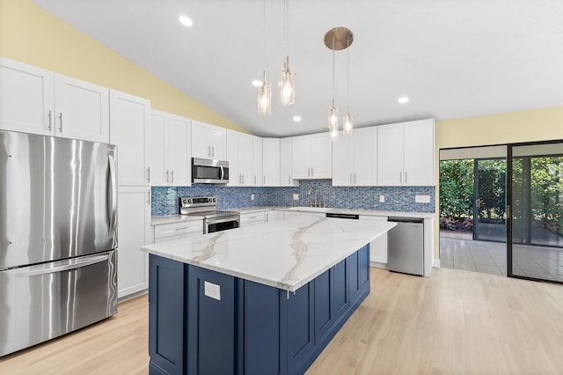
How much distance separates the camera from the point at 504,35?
2.45 meters

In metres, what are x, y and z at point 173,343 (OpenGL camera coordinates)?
(-0.69, -0.99, -1.65)

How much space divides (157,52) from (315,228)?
2961mm

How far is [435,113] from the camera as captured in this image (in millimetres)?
4020

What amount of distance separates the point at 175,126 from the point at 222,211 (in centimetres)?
154

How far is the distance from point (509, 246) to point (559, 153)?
4.75 ft

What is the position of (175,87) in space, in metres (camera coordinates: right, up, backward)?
(-1.69, 1.59, -4.12)

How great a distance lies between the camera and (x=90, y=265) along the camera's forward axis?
2.42 meters

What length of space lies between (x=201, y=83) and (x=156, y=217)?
2.10 meters

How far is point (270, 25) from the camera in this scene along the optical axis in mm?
2666

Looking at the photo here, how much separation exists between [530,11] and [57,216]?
4.35 metres

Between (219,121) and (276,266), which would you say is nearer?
(276,266)

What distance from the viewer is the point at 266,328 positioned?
4.79ft

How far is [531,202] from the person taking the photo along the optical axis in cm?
375

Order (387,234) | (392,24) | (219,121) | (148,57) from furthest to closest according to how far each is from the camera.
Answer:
(219,121)
(387,234)
(148,57)
(392,24)

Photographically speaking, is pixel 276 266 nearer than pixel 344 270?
Yes

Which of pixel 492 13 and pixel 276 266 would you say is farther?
pixel 492 13

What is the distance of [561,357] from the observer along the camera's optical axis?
2.02 metres

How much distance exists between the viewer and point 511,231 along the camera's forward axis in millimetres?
3869

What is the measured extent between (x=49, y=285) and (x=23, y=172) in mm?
953

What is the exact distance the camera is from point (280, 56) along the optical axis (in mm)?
3139

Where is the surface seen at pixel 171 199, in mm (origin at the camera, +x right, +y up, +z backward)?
(-1704, -183, -4000)

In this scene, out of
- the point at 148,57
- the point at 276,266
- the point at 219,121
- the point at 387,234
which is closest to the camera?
the point at 276,266
